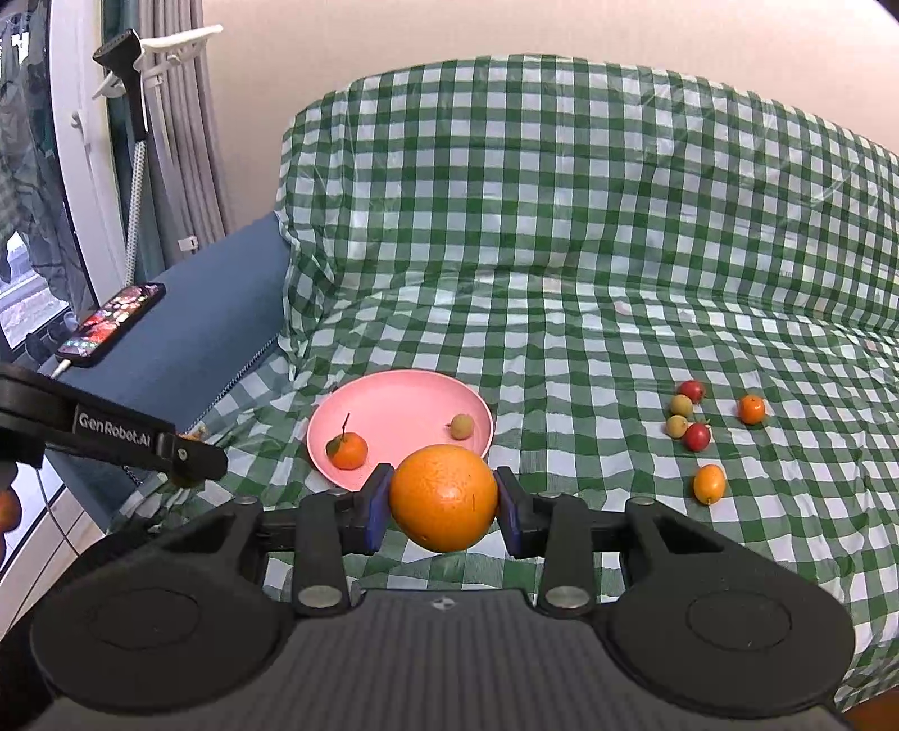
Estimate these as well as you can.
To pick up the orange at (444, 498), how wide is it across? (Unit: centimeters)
3.3 centimeters

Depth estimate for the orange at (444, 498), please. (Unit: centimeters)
11.7 centimeters

